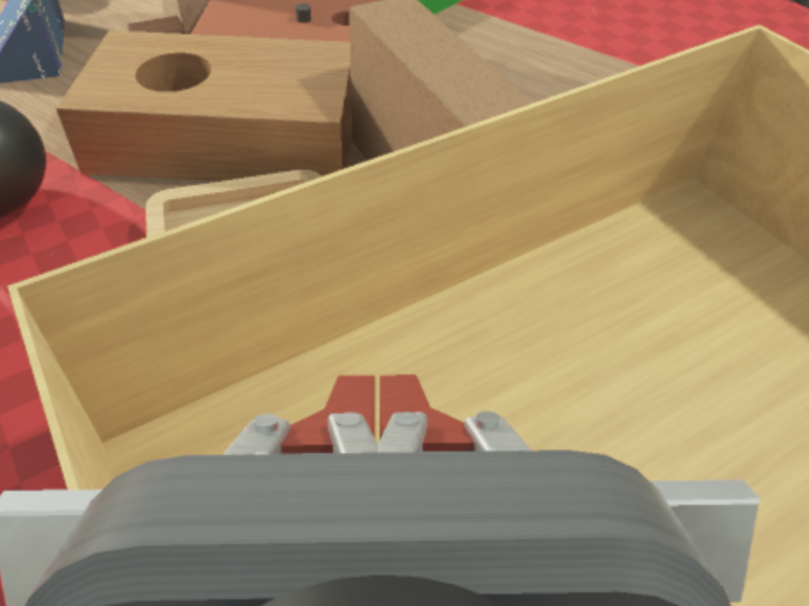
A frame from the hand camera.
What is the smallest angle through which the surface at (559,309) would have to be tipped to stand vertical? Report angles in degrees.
90
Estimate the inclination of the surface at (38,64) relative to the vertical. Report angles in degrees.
0
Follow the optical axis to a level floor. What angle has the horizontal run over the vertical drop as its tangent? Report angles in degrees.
41
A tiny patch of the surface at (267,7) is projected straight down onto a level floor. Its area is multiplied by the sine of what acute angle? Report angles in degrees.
90
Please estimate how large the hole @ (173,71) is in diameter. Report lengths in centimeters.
4.4
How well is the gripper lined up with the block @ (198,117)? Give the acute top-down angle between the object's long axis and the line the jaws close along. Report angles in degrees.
4
